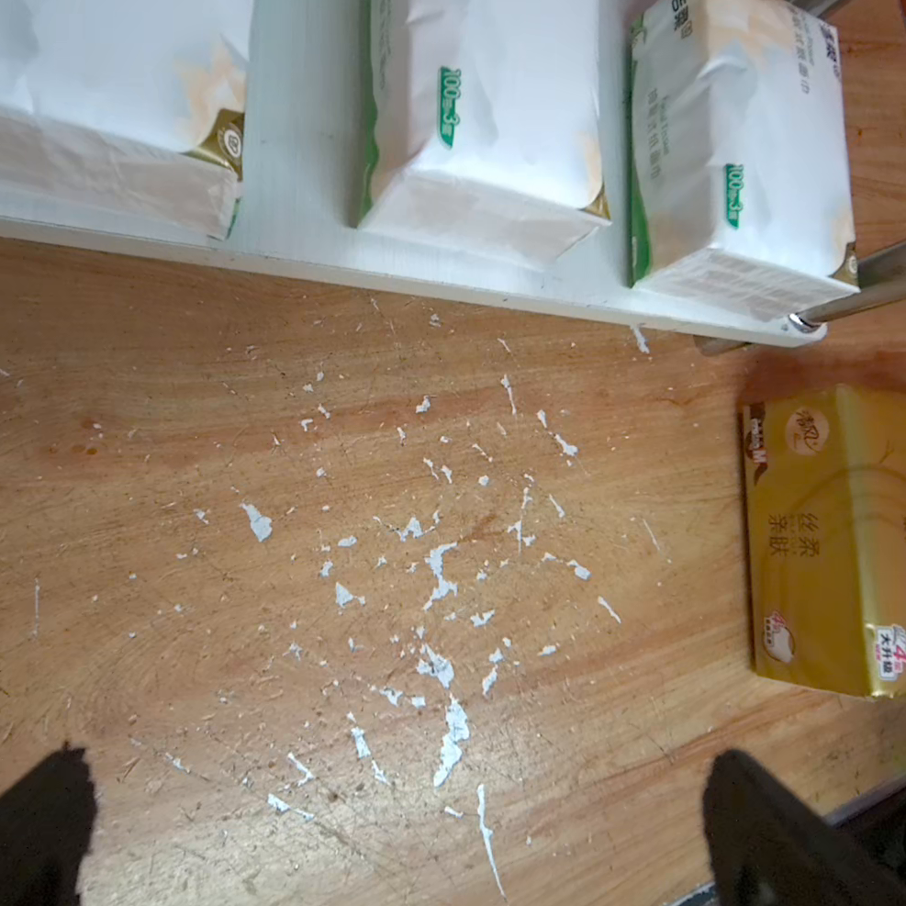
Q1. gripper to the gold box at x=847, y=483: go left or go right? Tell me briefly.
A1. Right, I think.

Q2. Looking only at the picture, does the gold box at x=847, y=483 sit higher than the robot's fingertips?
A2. Yes.

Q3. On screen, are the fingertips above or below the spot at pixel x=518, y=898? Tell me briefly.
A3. The fingertips appear above the spot at pixel x=518, y=898 in the frame.

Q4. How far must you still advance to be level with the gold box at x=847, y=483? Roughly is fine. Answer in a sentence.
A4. I'd say 224 mm.

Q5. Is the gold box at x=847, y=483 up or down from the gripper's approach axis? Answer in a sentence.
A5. The gripper should go down.

